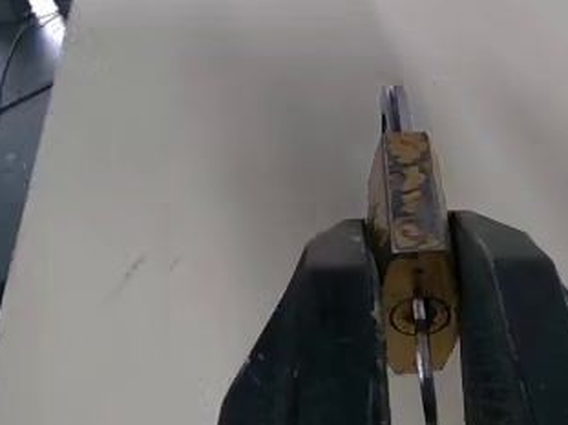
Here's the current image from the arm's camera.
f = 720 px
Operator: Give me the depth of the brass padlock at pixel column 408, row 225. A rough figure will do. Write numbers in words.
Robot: nine centimetres
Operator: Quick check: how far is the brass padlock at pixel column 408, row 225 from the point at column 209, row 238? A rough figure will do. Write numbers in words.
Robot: fourteen centimetres
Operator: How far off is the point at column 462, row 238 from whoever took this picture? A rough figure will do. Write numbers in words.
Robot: nine centimetres
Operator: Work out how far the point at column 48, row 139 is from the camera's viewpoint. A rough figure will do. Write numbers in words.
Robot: twenty-eight centimetres
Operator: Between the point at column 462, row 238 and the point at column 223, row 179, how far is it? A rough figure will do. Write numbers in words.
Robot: sixteen centimetres
